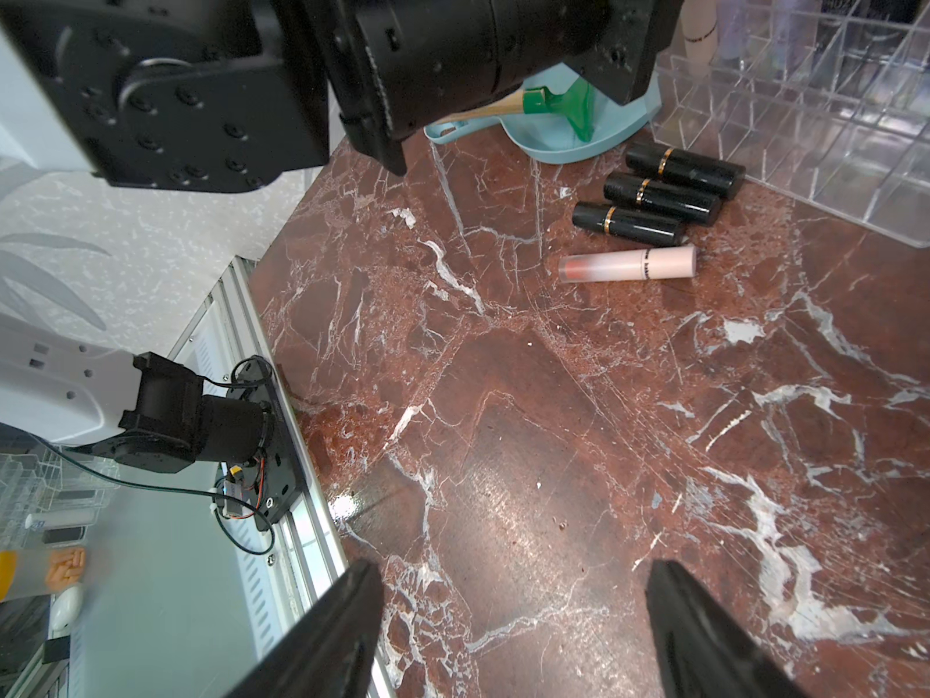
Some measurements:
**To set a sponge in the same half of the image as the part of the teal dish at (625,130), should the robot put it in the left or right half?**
right

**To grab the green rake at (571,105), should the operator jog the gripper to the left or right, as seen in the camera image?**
right

